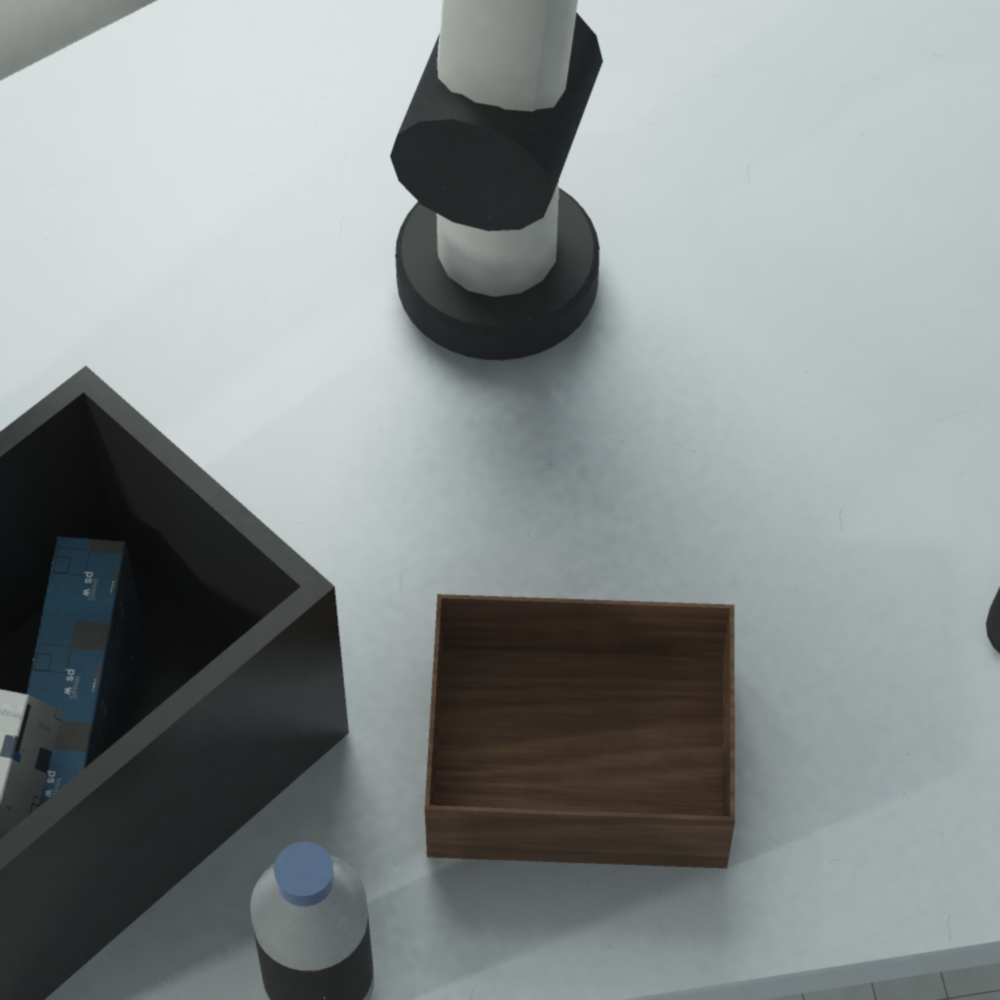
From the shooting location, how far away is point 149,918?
62.04 inches

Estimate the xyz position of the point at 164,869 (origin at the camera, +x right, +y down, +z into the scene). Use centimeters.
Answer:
(-18.5, 20.4, 156.1)

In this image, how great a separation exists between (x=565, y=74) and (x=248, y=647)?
0.388 meters

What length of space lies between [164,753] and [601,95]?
2.065ft

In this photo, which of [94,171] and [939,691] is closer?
[939,691]

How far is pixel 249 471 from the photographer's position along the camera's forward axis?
5.677ft

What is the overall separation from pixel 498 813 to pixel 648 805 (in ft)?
0.355

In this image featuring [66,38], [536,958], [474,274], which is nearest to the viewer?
[66,38]

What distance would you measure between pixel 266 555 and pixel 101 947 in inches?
9.68

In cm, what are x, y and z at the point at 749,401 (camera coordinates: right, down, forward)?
(15.5, -6.1, 175.8)

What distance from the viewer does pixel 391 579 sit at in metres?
1.690

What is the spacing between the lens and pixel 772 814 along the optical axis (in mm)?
1610

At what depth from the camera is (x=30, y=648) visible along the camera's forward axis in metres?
1.662

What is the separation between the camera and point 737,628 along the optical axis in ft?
5.490

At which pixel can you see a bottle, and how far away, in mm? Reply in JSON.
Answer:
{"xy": [312, 928], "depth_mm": 1443}

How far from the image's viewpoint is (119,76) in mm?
1894

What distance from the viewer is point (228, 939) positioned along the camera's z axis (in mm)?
1569
